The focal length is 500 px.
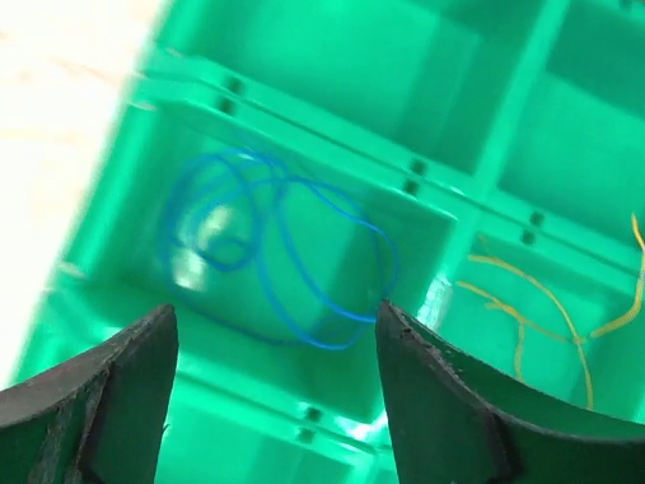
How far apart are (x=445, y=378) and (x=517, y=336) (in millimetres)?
261

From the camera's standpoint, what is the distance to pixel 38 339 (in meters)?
0.244

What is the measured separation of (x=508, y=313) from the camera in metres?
0.326

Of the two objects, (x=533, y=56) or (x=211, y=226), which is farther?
(x=211, y=226)

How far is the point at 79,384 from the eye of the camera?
8.1cm

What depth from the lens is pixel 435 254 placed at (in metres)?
0.233

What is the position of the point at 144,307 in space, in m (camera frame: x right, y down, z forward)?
(-0.093, 0.034, 0.255)

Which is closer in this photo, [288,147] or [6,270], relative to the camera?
[288,147]

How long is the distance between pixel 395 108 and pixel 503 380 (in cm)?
23.5

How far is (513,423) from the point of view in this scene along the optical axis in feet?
0.216

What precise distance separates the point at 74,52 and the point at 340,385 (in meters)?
0.238

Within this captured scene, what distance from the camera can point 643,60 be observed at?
0.275 meters

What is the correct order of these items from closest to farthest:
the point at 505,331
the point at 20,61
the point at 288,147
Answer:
the point at 288,147
the point at 20,61
the point at 505,331

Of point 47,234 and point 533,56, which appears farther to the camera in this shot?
point 47,234

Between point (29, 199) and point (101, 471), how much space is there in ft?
0.793

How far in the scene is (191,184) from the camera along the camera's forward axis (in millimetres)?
287

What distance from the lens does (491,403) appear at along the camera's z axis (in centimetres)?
8.0

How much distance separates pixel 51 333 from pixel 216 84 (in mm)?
147

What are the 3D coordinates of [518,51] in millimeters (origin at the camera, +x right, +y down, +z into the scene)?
(91, -89, 238)

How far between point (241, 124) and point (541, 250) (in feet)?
0.501

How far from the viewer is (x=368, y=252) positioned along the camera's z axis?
303 millimetres

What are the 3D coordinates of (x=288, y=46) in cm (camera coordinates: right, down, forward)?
(-2.0, -11.4, 29.1)

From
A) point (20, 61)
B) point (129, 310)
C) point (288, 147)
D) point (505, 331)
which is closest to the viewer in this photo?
point (288, 147)
